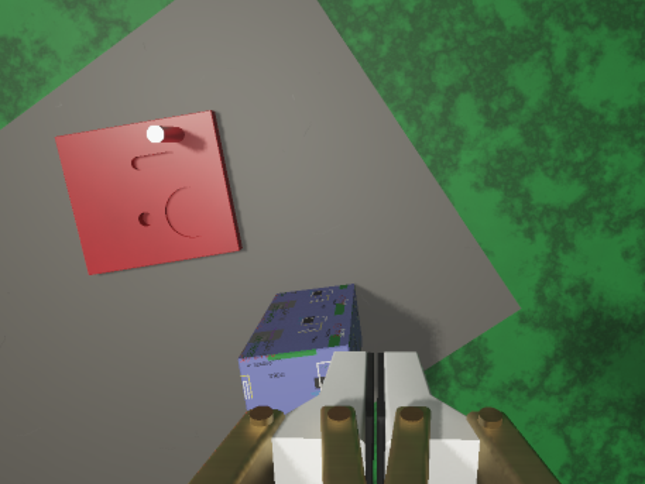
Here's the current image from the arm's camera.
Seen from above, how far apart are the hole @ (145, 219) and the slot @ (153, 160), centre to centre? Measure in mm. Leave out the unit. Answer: 47
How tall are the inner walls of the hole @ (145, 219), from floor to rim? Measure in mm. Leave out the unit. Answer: 10
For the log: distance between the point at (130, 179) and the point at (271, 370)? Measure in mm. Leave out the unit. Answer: 213
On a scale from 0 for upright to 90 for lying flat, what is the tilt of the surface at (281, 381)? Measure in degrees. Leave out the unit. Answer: 90
